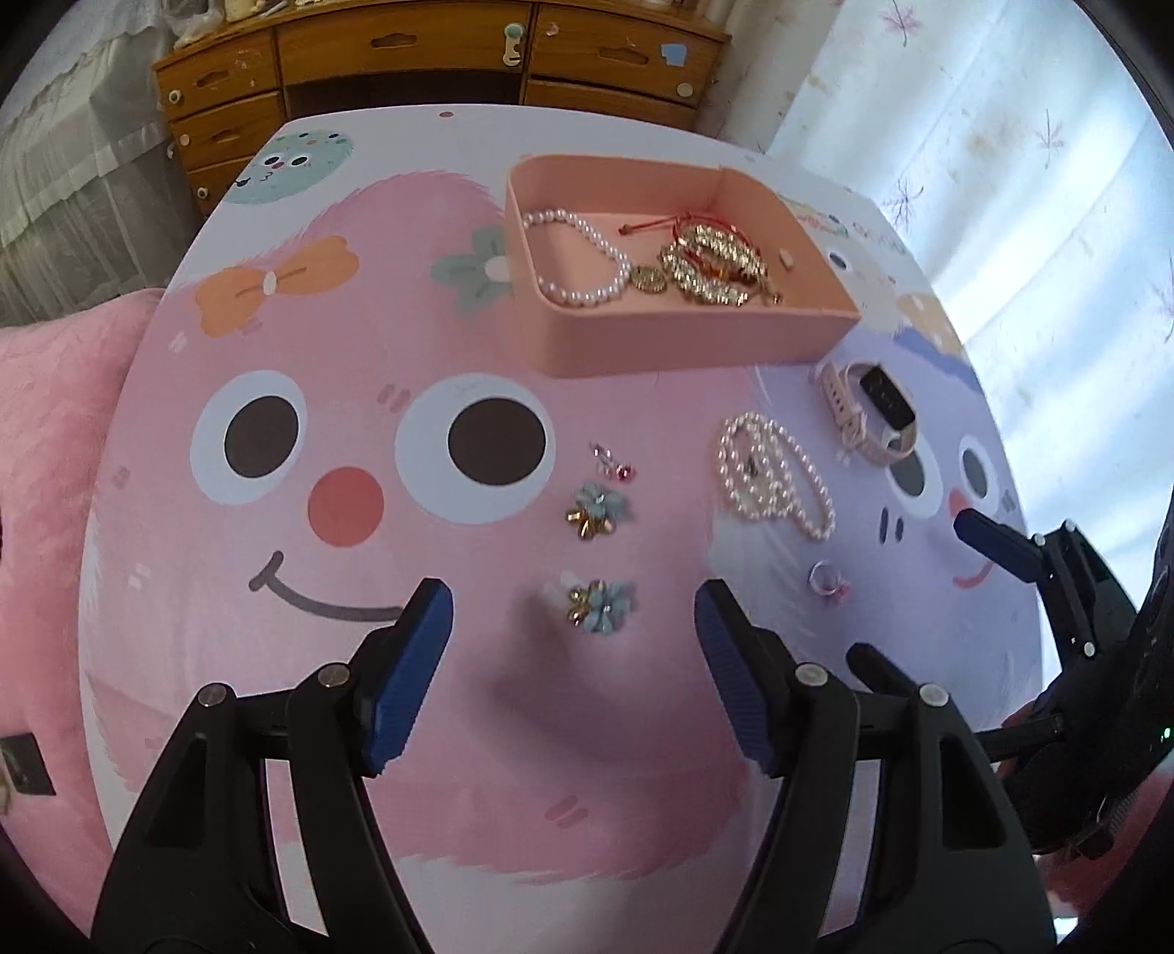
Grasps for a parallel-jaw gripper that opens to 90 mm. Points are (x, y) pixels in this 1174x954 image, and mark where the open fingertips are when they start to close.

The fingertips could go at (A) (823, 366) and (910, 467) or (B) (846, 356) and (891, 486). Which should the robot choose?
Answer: B

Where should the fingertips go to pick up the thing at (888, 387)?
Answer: [[850, 358], [887, 484]]

